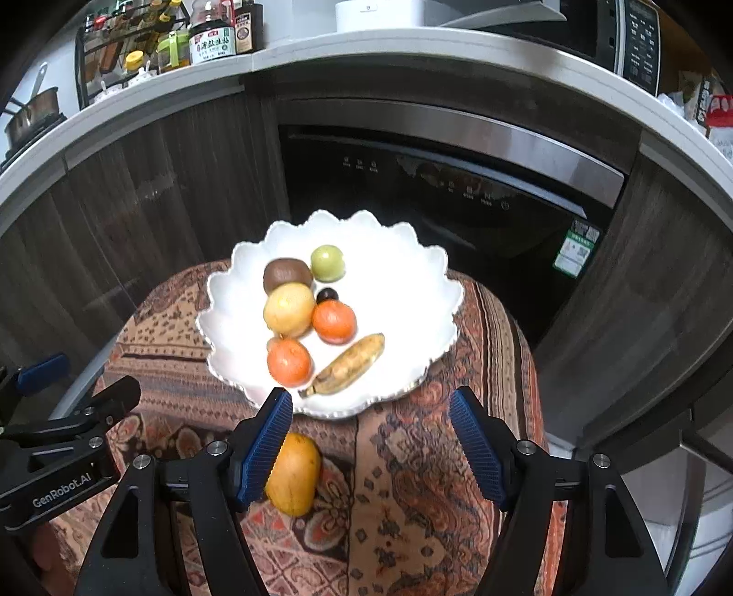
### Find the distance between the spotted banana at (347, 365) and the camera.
266 mm

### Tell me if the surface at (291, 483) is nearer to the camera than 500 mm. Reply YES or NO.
YES

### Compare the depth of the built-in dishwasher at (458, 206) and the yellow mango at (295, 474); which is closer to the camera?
the yellow mango

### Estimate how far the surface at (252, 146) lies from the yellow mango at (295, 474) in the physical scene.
589 mm

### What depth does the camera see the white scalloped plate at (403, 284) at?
351 mm

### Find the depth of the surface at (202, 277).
401 mm

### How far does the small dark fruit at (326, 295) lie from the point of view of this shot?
328 mm

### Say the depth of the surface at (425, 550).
175 mm

